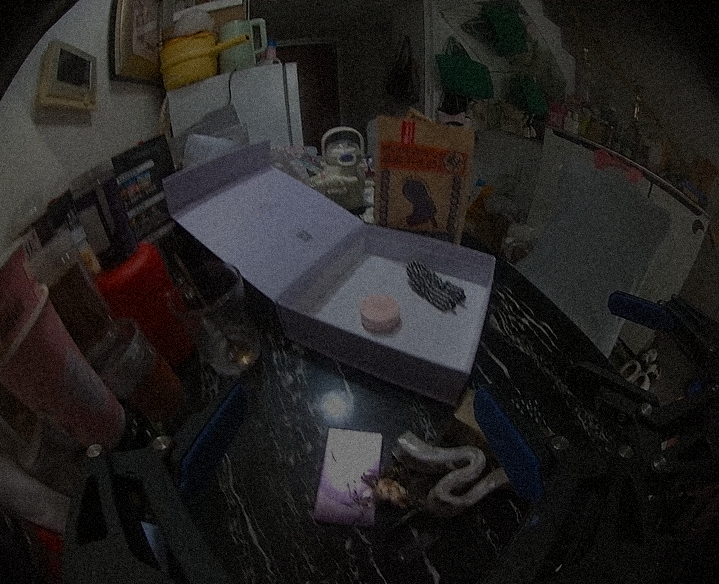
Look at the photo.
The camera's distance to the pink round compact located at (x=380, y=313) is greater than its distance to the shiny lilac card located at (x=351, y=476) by 13.4 centimeters.
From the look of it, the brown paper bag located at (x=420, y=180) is 39.2 centimeters from the camera.
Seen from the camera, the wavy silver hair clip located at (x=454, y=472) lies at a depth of 18.3 centimeters.
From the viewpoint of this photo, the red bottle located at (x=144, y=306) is 23.7 centimeters away.
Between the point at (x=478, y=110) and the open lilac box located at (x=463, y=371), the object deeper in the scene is the point at (x=478, y=110).
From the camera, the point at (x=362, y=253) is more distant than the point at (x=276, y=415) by 20.8 centimeters.
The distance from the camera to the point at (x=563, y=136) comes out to 108.0 centimeters.
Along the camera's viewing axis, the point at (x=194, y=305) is 28.5 centimeters out.
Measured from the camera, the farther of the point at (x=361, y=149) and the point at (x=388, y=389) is the point at (x=361, y=149).
